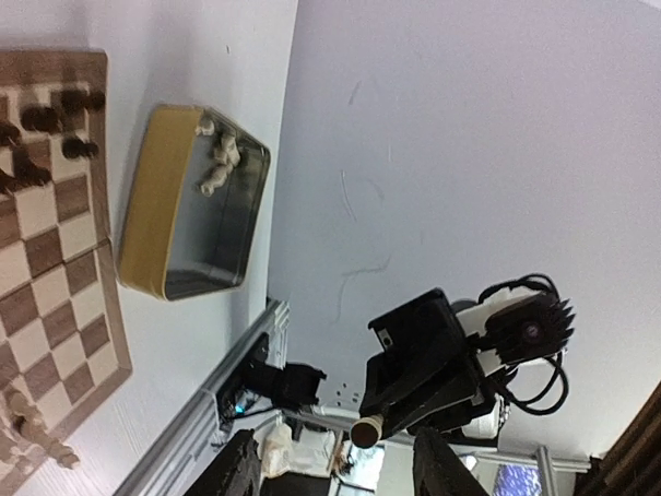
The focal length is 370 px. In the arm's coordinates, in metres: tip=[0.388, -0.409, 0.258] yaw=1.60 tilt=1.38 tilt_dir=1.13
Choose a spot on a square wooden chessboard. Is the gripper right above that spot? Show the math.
Square wooden chessboard: pixel (63, 350)
Where the gripper would land: left of the image
Error right in the image ≈ 0.020 m
Error up in the image ≈ -0.113 m
Image right, in the arm's axes = (cos(yaw), sin(yaw)) = (cos(1.60), sin(1.60)) = (-0.029, 1.000)
Image up, in the arm's axes = (-sin(yaw), cos(yaw)) = (-1.000, -0.029)
Move = error right * image right + error up * image up = 0.020 * (-0.029, 1.000) + (-0.113) * (-1.000, -0.029) = (0.112, 0.023) m
Target = tip + move = (0.388, -0.409) + (0.112, 0.023) = (0.500, -0.386) m
Distance to move = sqrt(0.112^2 + 0.023^2) = 0.114 m
Lined up (within 0.02 m)? 0.114 >= 0.02, so no
